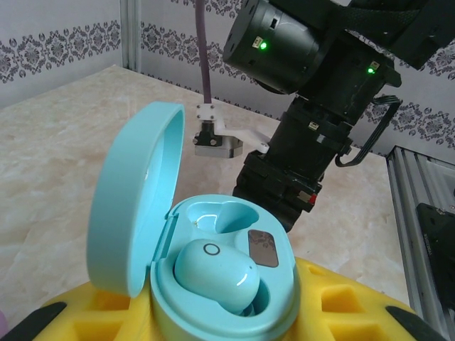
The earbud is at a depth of 6 centimeters.
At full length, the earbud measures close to 2 centimeters.
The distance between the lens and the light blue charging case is 5 centimeters.
